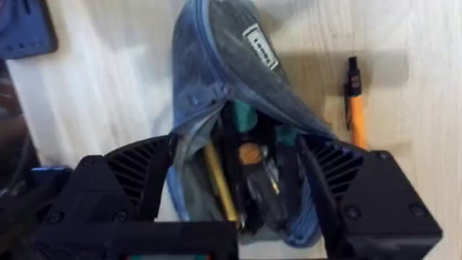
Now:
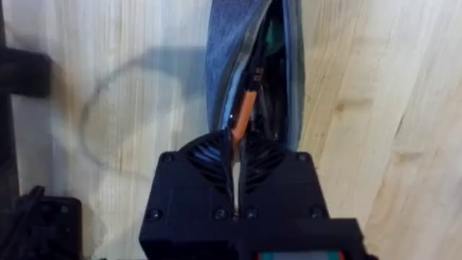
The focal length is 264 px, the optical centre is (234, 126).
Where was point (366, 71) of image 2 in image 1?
[388, 103]
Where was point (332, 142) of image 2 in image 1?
hidden
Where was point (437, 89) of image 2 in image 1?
out of view
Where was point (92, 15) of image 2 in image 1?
[92, 127]
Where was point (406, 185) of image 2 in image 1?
out of view
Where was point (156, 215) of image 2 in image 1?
on the gripper
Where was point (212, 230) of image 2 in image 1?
on the gripper
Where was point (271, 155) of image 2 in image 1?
on the gripper
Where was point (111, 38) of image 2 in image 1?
[111, 142]
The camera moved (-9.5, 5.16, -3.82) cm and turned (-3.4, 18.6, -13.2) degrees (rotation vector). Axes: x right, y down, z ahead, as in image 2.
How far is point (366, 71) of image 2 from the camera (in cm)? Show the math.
Match in image 1: (388, 103)
Lens distortion: small
With the camera's turn undone = (388, 103) rotated by (3.4, -18.6, 13.2) degrees = (292, 113)
Shift in x = 292 - 366 = -74 px
Pixels from centre = 292 - 234 = 58 px
Depth = (focal length * move right - pixels from centre * move ahead) / shift = (264 * (-9.5) - 58 * (-3.82)) / (-74) = (-2508 - (-221.56)) / (-74) = -2286.44 / (-74) = 30.9 cm
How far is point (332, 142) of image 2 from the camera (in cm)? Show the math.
Match in image 1: hidden, so can't triangulate
Depth: about 33.0 cm
